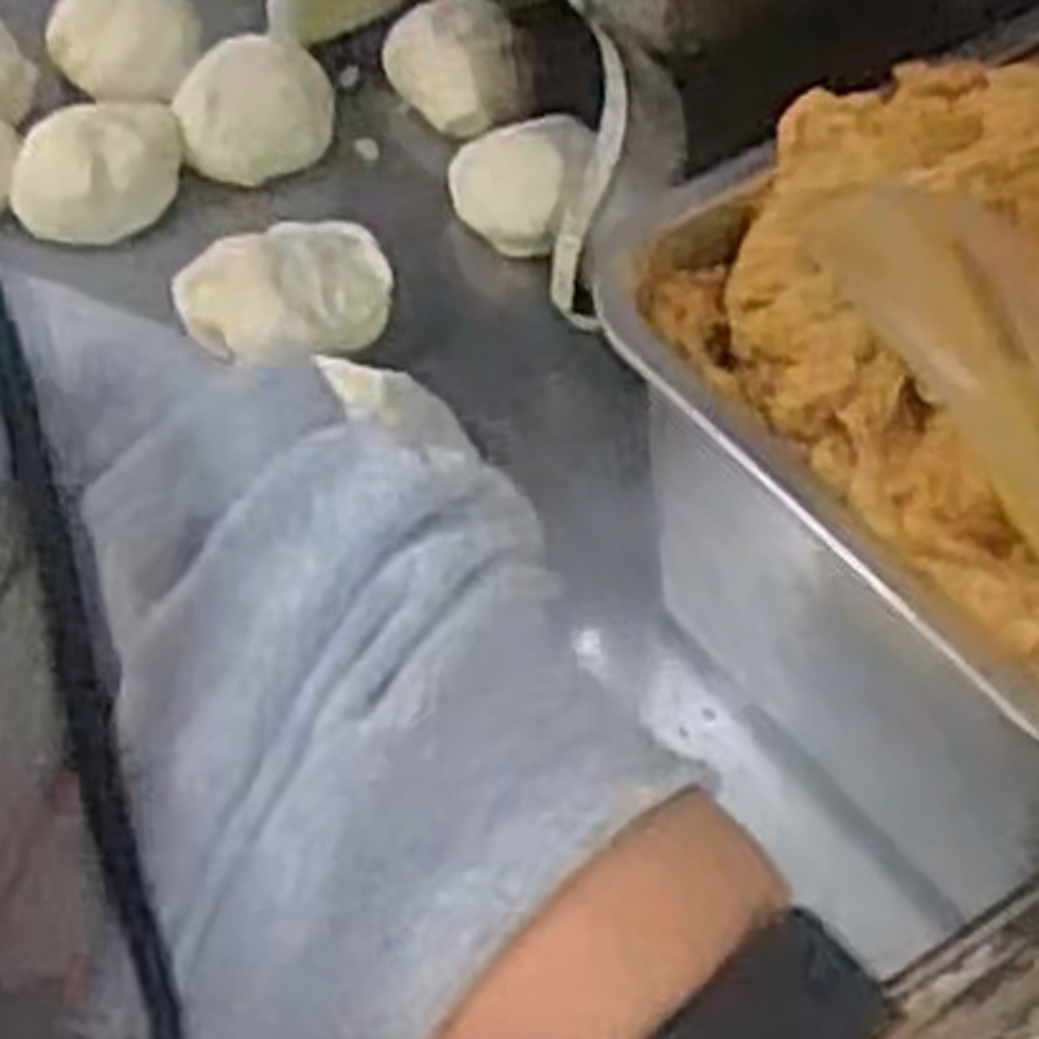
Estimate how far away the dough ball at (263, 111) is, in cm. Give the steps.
Edges: (171, 111), (335, 111)
Real size ≈ 7.2 cm
Apparent size = 335 - 171 = 164 px
Focal length ≈ 1950 px
Depth = focal length × real size / apparent size = 1950 × 7.2 / 164 = 85.6 cm
